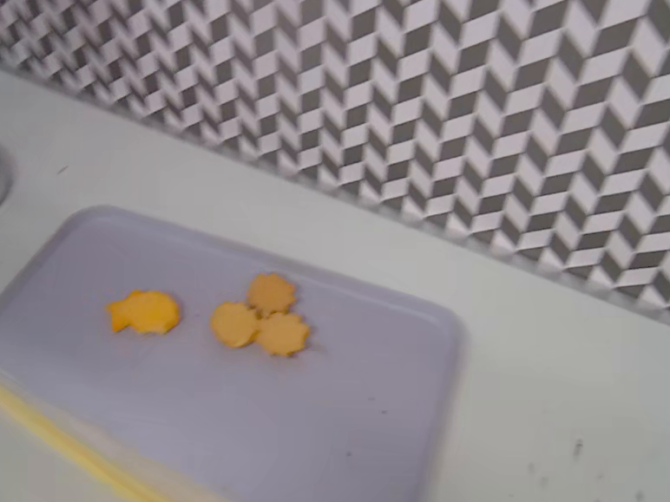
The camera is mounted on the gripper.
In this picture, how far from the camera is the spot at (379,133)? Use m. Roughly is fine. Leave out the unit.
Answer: 0.57
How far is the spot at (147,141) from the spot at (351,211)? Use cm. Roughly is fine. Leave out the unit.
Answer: 24
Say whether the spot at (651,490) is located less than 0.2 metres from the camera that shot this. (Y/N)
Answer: N.
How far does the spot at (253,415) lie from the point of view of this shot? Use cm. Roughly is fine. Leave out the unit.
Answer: 44
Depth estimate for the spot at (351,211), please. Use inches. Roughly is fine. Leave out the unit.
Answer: 23
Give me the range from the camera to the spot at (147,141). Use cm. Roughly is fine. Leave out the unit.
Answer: 65
